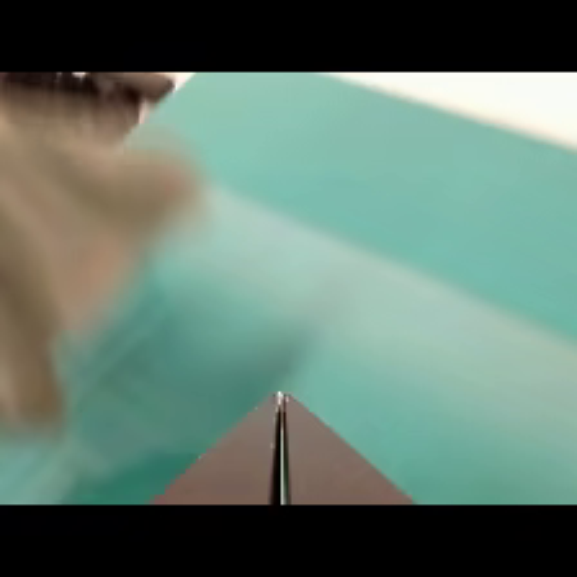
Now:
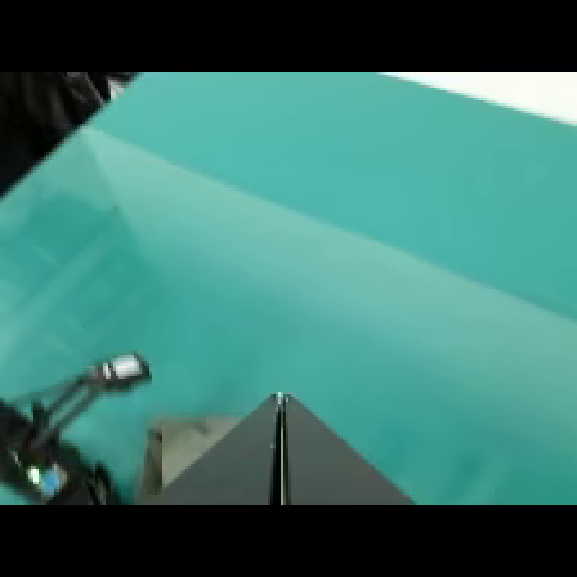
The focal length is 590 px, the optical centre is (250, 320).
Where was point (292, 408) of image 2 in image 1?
on the gripper
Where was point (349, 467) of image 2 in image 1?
on the gripper
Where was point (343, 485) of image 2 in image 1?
on the gripper
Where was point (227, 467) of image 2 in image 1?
on the gripper
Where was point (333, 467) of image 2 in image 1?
on the gripper
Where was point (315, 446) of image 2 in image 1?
on the gripper
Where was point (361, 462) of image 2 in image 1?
on the gripper
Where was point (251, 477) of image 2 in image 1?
on the gripper
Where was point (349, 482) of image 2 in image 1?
on the gripper
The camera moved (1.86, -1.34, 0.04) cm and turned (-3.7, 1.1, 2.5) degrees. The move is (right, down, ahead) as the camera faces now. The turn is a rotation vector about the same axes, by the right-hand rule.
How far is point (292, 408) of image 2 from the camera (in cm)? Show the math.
Same point in image 1: it moves with the camera, so can't triangulate
Depth by eye ≈ 15.7 cm
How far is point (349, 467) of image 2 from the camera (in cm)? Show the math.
Same point in image 1: it moves with the camera, so can't triangulate
Depth by eye ≈ 11.8 cm
